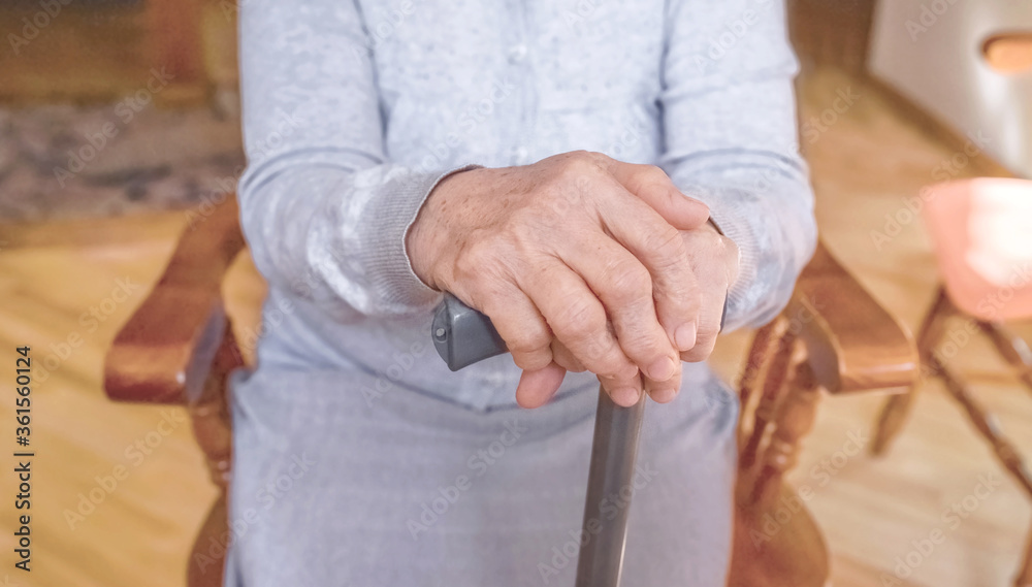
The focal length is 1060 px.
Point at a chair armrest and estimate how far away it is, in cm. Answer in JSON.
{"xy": [179, 318], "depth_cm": 67.9}
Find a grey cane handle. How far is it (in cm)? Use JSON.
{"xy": [472, 333], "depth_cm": 49.1}
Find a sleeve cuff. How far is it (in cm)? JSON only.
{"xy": [393, 238], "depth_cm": 55.9}
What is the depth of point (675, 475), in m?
0.673
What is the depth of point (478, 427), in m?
0.693
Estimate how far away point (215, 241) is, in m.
0.771
